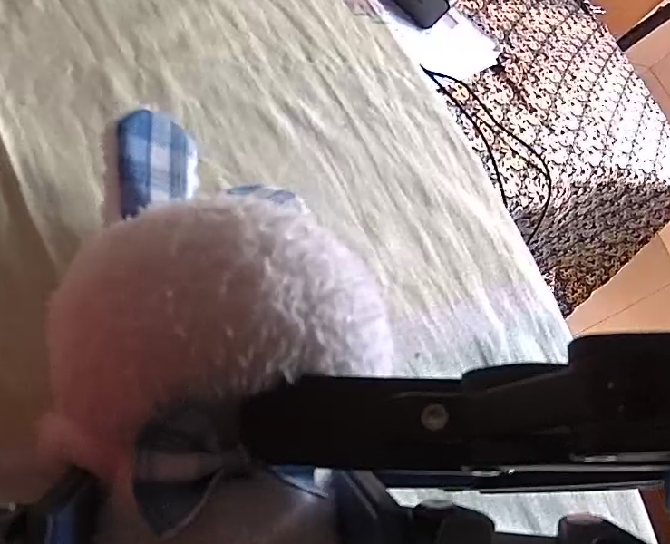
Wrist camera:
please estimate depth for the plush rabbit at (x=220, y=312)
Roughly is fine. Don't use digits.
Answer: twelve centimetres
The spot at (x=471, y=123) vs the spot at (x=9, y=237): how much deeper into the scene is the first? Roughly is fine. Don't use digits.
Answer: thirty-nine centimetres
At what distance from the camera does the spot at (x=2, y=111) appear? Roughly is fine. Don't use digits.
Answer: nineteen centimetres
